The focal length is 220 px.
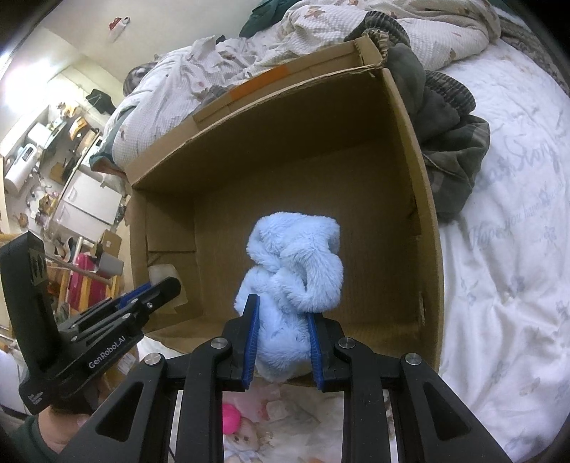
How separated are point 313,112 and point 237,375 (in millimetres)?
164

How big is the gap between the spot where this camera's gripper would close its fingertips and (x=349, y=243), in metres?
0.10

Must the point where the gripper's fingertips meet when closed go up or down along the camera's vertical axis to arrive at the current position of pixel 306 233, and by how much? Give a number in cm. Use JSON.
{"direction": "up", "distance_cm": 4.3}

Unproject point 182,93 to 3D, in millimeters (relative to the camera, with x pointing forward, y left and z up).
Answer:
(450, 281, 426)

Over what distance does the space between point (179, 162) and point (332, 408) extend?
0.26 meters

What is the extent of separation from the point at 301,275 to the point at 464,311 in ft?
0.54

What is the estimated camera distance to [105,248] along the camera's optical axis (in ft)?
5.19

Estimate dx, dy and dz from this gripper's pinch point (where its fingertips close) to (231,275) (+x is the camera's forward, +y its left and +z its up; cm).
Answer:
(13.5, 6.5, 0.2)

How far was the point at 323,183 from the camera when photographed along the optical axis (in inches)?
8.28

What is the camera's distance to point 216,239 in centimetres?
28.0

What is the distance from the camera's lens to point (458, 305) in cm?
14.5

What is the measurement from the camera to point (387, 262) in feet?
0.59

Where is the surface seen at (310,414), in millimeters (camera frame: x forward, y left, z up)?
(172, -27, -168)

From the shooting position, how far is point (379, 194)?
0.18 m

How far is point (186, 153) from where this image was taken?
173mm

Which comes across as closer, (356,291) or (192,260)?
(356,291)

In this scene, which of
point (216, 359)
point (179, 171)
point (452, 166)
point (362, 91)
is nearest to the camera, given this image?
point (216, 359)

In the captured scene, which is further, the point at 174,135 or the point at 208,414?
the point at 174,135

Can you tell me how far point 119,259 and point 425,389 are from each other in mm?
2111

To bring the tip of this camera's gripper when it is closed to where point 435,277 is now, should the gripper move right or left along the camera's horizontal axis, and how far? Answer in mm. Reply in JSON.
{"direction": "right", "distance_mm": 73}

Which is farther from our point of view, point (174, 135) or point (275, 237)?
point (174, 135)

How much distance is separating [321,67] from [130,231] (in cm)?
31.6

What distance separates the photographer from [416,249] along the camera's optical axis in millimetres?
161

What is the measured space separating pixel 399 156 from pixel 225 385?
0.19m

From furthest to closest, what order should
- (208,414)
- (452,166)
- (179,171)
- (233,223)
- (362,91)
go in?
(233,223) > (179,171) > (452,166) > (362,91) > (208,414)

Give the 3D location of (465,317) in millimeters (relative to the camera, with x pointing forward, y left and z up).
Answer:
(137, -162, -63)

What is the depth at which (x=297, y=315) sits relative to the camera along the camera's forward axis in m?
0.10
